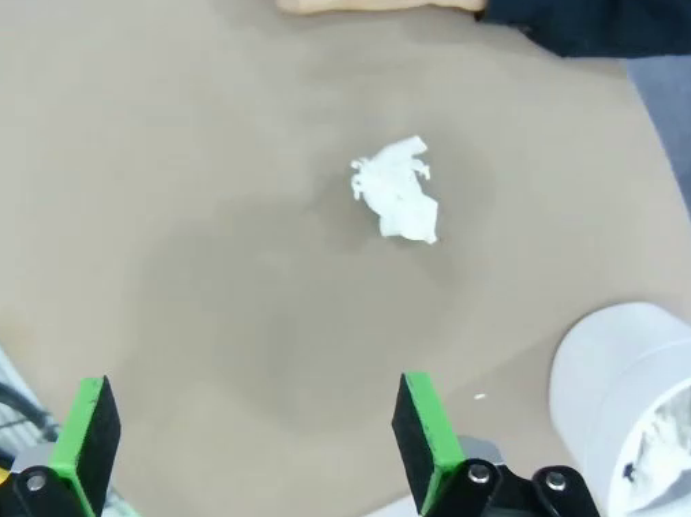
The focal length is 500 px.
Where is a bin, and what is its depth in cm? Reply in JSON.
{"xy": [653, 418], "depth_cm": 25.2}
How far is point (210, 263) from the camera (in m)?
0.379
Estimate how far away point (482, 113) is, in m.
0.331
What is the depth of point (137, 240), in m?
0.380
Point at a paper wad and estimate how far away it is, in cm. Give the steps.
Location: (398, 195)
Edges: (385, 147), (402, 238)
Size in the image = sqrt((402 - 385)**2 + (238 - 147)**2) = 93 px
True size ~ 6.6 cm
Distance from the camera = focal length * true size / size in the image = 500 * 6.6 / 93 = 35.5 cm
